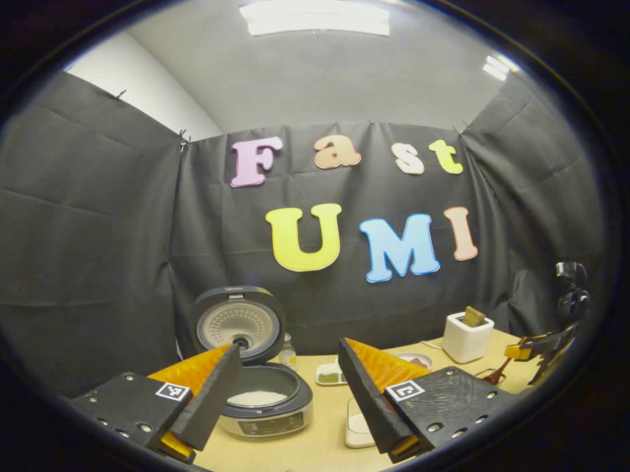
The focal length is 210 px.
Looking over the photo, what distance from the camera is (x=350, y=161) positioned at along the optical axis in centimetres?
104.6

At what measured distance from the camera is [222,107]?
2215 millimetres

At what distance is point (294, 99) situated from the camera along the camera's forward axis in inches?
86.81

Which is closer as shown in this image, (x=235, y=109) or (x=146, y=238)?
(x=146, y=238)

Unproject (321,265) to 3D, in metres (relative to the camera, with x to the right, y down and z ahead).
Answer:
(0.031, 0.145, 0.907)

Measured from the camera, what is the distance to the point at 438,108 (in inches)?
77.83

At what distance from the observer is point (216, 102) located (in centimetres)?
208.5

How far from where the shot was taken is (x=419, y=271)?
88.5cm

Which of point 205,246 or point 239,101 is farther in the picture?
point 239,101

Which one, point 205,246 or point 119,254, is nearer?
point 119,254

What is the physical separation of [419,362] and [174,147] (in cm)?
181.2

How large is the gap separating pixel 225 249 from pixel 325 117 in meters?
2.664

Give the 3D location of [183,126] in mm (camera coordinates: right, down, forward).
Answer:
(-1442, -1442, 1716)

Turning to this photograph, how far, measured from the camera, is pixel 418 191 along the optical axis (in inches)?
39.03

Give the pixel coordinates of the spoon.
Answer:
[494,377]

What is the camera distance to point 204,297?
0.409m

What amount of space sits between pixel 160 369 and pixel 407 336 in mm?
1197

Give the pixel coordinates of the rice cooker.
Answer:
(264,413)

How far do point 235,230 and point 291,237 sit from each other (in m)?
0.278
